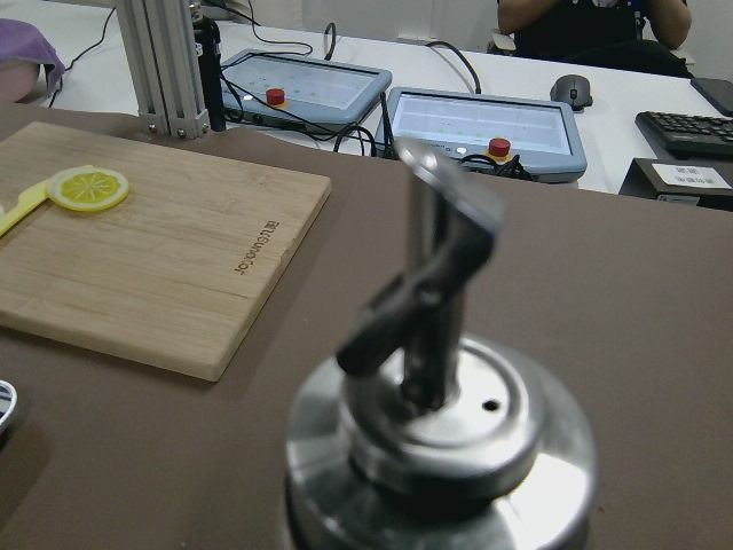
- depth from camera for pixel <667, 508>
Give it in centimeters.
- Roughly 28.9 cm.
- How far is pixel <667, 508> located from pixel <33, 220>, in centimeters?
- It comes to 48.3 cm.
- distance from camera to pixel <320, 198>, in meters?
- Looks like 0.469 m.
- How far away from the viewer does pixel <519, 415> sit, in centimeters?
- Roughly 19.2 cm.
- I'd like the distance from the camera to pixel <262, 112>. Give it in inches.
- It's 30.8 in away.
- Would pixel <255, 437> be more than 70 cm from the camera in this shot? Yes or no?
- No
